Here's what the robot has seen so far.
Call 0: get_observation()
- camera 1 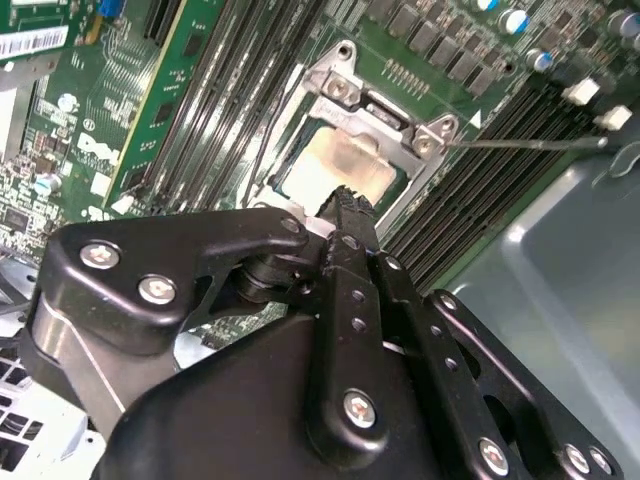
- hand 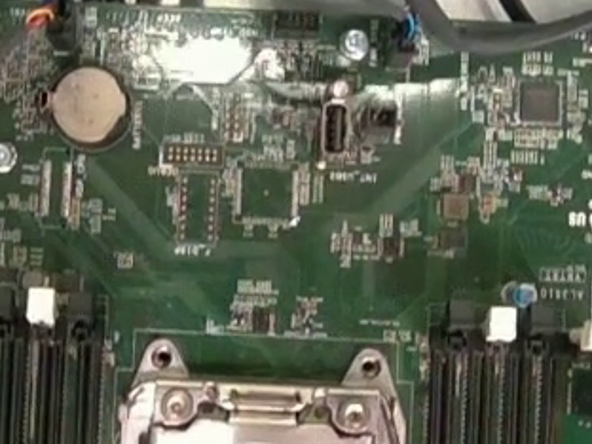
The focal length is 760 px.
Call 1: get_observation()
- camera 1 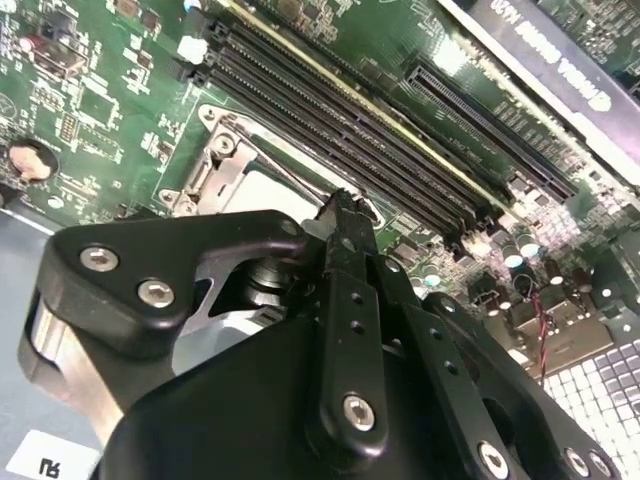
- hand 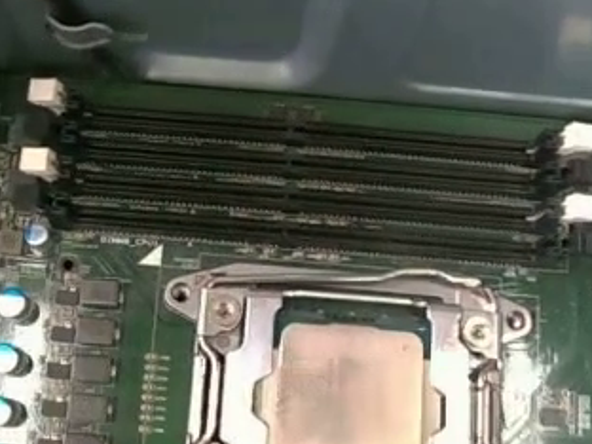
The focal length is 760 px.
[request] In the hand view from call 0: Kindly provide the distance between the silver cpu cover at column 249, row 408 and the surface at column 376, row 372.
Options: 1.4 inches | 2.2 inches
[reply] 1.4 inches
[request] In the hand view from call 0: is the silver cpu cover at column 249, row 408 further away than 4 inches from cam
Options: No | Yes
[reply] Yes
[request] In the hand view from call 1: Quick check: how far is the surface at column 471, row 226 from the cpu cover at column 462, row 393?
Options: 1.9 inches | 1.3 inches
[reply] 1.9 inches
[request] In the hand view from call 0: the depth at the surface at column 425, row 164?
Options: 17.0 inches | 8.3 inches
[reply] 8.3 inches
